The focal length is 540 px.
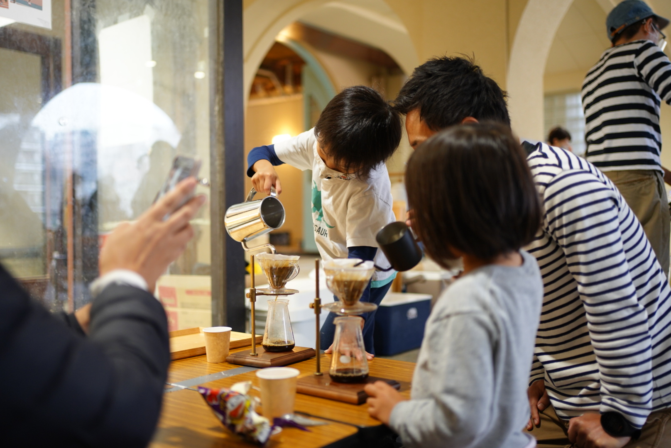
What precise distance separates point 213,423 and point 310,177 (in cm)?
981

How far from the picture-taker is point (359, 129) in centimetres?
152

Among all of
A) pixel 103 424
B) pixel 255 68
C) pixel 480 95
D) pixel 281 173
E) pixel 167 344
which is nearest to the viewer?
pixel 103 424

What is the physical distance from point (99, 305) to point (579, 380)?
98 cm

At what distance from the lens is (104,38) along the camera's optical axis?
2469 millimetres

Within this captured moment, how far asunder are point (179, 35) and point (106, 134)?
0.69m

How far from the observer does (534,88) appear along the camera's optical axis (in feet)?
12.0

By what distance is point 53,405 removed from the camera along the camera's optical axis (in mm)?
543

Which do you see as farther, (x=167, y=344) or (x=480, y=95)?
(x=480, y=95)

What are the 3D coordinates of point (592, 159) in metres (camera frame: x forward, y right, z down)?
(2.36, 1.12, -0.28)

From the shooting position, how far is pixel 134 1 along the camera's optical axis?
8.50ft

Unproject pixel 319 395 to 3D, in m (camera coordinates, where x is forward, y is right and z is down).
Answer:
(1.07, -0.03, 0.34)

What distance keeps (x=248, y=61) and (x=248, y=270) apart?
286 cm

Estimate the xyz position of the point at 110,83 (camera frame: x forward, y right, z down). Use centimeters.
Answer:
(250, -104, -65)

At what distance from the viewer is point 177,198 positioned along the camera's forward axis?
2.42ft

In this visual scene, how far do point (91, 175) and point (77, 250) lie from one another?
35cm

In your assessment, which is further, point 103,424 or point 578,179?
point 578,179

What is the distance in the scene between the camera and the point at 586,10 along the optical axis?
5.88 metres

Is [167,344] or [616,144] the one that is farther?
[616,144]

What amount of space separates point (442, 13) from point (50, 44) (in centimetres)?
250

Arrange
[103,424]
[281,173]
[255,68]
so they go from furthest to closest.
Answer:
[281,173]
[255,68]
[103,424]

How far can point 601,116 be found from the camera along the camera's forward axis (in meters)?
2.35

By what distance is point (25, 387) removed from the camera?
0.54 metres
